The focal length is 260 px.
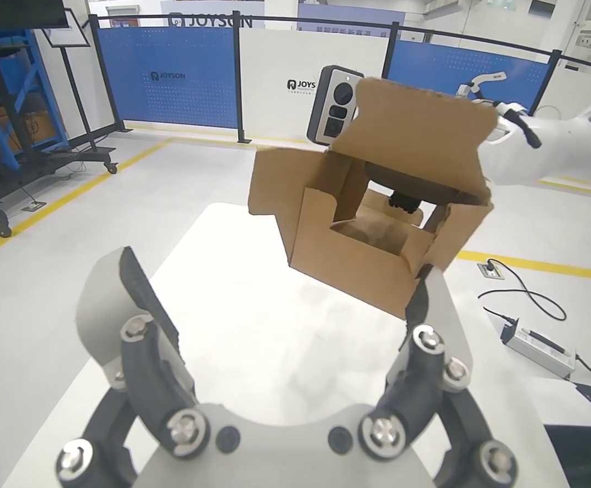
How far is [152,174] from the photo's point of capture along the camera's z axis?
2.21 m

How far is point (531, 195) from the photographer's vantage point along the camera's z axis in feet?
8.12

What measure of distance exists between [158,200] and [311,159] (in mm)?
2007

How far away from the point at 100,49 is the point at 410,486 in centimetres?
395.9

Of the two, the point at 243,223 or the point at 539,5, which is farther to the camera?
the point at 539,5

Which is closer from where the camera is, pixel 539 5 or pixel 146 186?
pixel 146 186

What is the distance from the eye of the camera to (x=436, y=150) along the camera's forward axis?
99mm

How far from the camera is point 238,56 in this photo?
2574 millimetres

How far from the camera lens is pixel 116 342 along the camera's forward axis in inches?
3.07

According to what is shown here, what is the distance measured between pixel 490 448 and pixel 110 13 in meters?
4.41

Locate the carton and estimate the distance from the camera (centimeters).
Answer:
[353,272], 15.8 centimeters

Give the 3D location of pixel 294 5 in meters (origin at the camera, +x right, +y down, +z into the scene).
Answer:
(-0.004, -3.066, 3.338)

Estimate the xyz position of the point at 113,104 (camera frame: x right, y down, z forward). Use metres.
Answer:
(-2.128, -1.643, 2.975)

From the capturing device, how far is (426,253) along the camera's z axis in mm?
130

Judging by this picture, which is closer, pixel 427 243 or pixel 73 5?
pixel 427 243

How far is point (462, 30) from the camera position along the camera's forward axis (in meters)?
4.06

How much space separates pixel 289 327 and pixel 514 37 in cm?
580.0

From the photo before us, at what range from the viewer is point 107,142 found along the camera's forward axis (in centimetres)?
282.1
